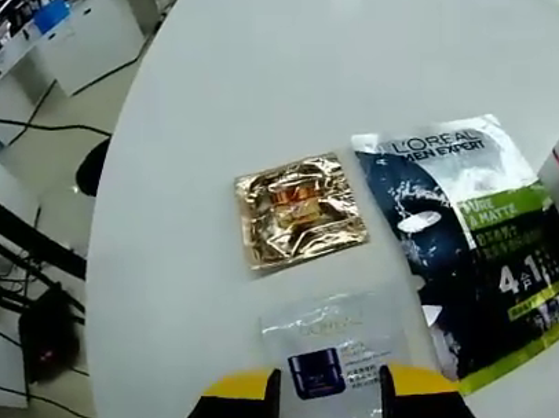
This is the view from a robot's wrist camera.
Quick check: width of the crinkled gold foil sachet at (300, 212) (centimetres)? 6.4 cm
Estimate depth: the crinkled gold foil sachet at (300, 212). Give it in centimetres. 15.7 cm
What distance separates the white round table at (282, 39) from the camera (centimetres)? 24.9 cm
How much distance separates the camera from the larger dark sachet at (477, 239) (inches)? 5.6 in
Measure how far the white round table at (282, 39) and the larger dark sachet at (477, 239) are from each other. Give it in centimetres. 26.4 cm
